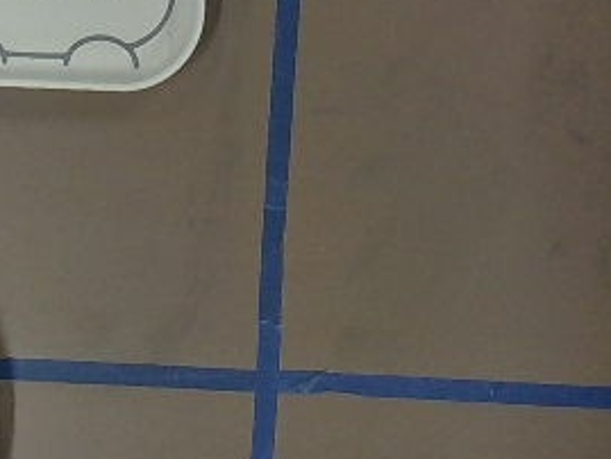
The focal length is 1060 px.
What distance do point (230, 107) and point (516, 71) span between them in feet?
0.412

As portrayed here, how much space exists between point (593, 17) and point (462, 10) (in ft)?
0.189

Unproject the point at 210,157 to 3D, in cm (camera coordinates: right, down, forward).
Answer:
(-4.2, -3.1, 46.1)

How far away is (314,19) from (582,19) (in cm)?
11.6

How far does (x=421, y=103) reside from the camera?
47.2 centimetres

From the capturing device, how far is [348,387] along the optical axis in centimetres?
47.5

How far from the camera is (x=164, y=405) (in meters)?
0.464

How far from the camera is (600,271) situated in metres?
0.486

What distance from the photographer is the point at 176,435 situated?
466 mm

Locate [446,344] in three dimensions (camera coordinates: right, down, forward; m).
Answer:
(0.062, 0.051, 0.479)

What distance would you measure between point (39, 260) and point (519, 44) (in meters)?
0.229

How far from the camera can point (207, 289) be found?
0.464 metres

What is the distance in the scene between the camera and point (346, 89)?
1.532 feet

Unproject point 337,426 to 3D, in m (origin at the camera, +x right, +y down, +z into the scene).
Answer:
(0.014, 0.088, 0.475)

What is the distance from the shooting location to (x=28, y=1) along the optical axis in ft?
1.459

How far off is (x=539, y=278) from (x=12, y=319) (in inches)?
9.21

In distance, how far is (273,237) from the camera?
466 mm

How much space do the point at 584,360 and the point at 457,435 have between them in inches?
2.59
